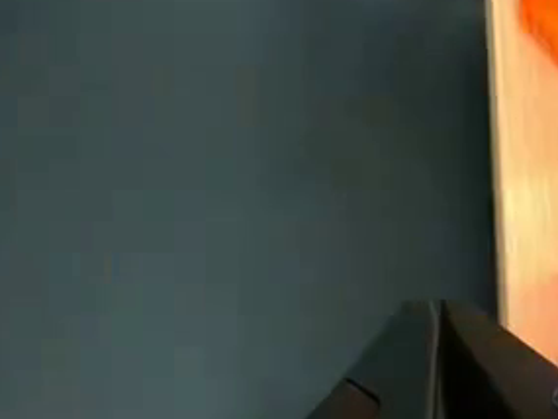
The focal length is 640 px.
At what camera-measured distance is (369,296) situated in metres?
0.281

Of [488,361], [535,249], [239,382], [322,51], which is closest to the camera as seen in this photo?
[488,361]

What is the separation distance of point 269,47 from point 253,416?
0.565 feet

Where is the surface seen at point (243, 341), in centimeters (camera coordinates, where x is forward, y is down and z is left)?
(28.0, 5.7, 1.4)

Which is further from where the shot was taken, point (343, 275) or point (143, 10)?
point (143, 10)

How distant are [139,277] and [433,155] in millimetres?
144

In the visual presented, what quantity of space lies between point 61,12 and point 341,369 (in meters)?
0.216

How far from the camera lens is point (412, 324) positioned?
3.61 inches

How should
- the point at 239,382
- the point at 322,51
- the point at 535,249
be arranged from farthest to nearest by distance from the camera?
the point at 322,51 > the point at 239,382 > the point at 535,249

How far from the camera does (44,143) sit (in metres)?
0.312

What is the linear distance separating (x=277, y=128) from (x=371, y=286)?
87mm

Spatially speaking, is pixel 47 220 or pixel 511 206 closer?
pixel 511 206

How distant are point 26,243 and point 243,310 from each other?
0.324 ft

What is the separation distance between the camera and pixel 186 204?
299 mm

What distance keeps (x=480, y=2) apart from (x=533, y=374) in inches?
11.34

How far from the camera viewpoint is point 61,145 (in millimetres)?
311

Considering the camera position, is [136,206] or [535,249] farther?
[136,206]

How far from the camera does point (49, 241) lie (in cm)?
29.9

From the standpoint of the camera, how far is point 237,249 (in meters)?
0.291

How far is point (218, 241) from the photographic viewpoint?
29.3cm

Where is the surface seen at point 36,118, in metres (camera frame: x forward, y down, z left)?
(0.316, -0.041, 0.108)

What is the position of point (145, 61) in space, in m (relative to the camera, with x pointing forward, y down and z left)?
(0.321, -0.070, 0.061)

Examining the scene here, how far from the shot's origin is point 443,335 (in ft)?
0.293
